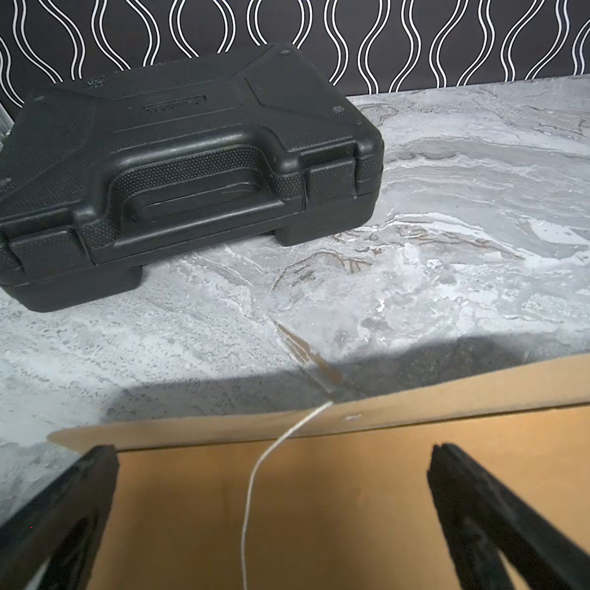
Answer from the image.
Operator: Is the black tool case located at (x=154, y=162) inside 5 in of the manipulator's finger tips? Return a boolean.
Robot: false
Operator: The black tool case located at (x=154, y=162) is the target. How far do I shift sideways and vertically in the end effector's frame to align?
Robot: 2.8 in to the left, 2.3 in up
